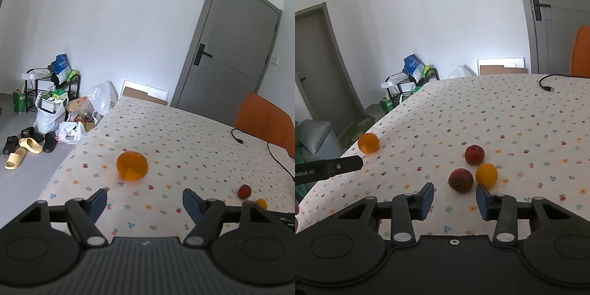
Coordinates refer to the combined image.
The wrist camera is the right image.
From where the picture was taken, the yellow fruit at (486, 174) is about 178 millimeters away.
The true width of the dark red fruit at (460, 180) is 26 millimeters.
